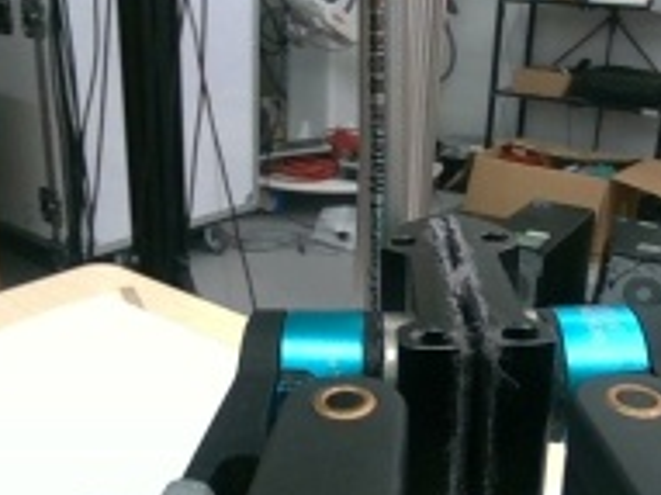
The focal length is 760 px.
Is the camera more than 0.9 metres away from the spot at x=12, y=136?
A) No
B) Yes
B)
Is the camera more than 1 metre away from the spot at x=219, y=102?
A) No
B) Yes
B)
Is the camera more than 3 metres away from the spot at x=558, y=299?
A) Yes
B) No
B)
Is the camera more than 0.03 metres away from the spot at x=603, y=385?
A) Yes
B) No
A)
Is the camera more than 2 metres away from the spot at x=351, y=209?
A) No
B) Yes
B)
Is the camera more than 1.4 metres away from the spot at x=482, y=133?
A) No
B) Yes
B)
